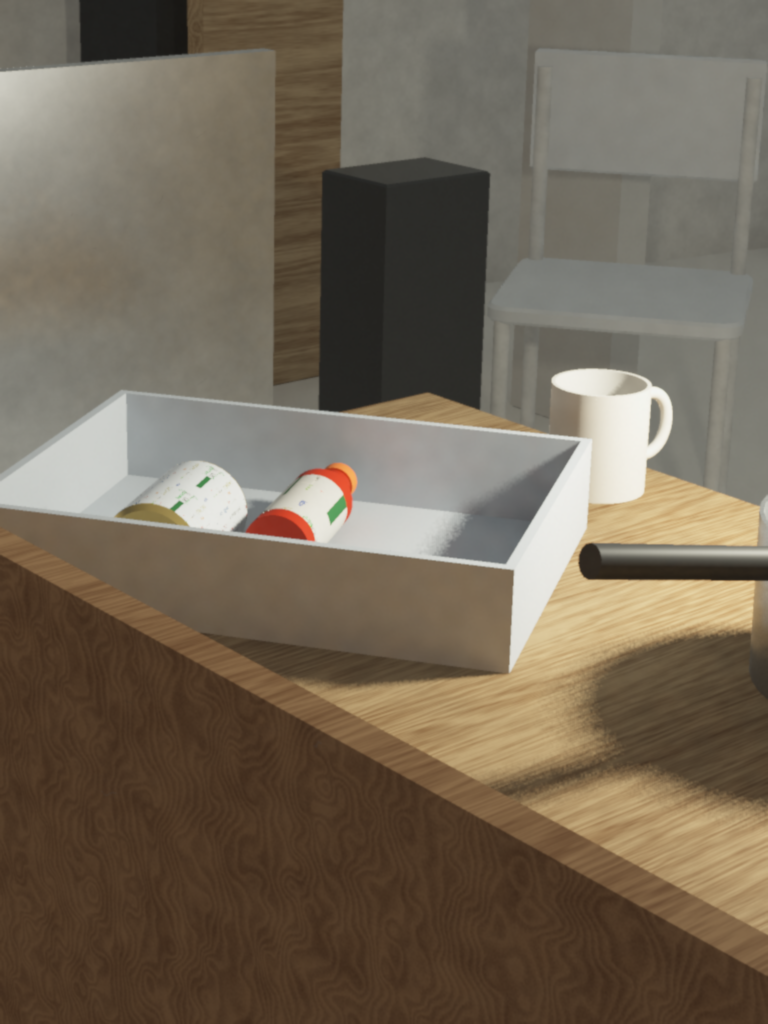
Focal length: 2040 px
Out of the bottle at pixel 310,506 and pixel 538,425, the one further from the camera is pixel 538,425.
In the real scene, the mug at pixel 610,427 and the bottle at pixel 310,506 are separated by 0.3 m, point to point.
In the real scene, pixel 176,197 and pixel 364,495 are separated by 0.5 m, point to point.
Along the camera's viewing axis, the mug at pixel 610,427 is 1.7 m out.
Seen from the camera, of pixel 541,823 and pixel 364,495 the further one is pixel 364,495.
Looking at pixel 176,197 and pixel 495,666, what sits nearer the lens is pixel 495,666.
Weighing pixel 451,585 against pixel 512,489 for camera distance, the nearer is pixel 451,585.
